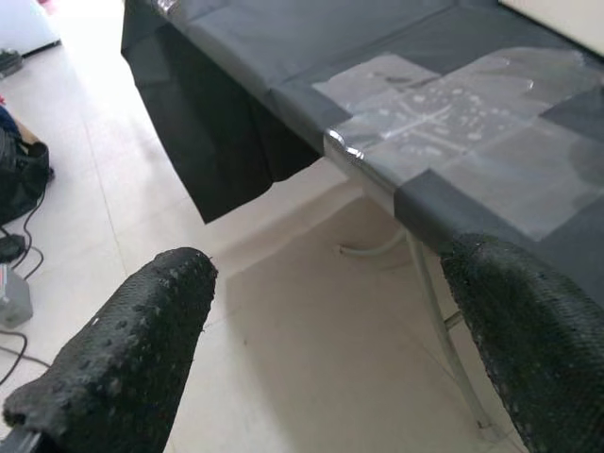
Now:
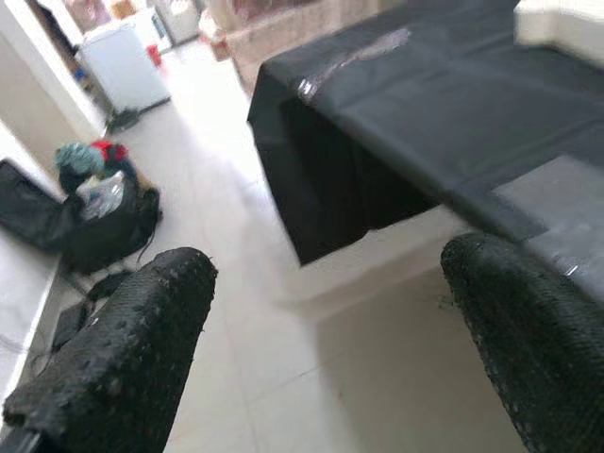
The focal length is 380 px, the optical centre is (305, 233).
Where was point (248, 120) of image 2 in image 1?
[122, 52]
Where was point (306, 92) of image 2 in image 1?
[164, 9]
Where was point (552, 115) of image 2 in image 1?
[387, 17]
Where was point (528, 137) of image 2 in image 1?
[359, 36]
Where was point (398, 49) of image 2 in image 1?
out of view
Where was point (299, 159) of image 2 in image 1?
[185, 99]
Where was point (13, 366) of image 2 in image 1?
out of view
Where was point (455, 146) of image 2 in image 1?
[288, 48]
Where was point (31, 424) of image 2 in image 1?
on the gripper
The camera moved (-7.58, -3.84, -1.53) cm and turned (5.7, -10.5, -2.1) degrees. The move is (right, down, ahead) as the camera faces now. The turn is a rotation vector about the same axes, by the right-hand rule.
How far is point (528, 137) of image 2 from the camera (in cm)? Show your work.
In image 1: (359, 36)
Lens distortion: small
Corrected for the turn = (359, 36) rotated by (-5.7, 10.5, 2.1) degrees = (435, 78)
Parallax in x = 435 − 528 = -93 px
Pixels from centre = 435 − 305 = 130 px
Depth = (focal length × move right − pixels from centre × move ahead) ÷ parallax = (380 × (-7.58) − 130 × (-1.53)) ÷ (-93) = (-2880.4 − (-198.9)) ÷ (-93) = -2681.5 ÷ (-93) = 28.8 cm
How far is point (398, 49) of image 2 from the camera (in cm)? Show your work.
In image 1: out of view, so can't triangulate
Estimated depth ≈ 51.0 cm
